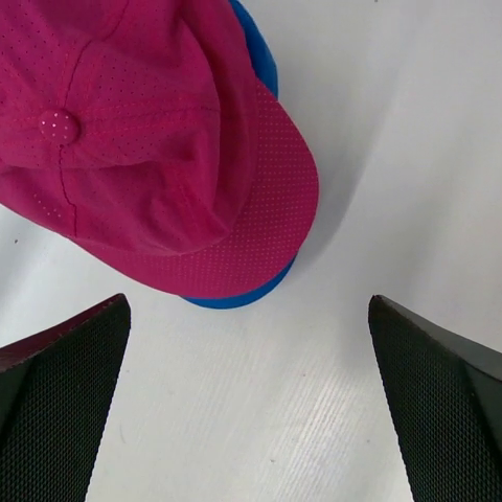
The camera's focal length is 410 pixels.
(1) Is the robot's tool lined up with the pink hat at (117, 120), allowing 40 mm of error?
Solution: no
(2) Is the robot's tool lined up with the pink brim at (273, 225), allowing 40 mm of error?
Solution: no
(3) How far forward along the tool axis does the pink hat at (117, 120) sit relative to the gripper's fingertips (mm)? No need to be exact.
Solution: ~96 mm
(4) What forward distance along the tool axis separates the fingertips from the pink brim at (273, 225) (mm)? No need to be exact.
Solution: ~121 mm
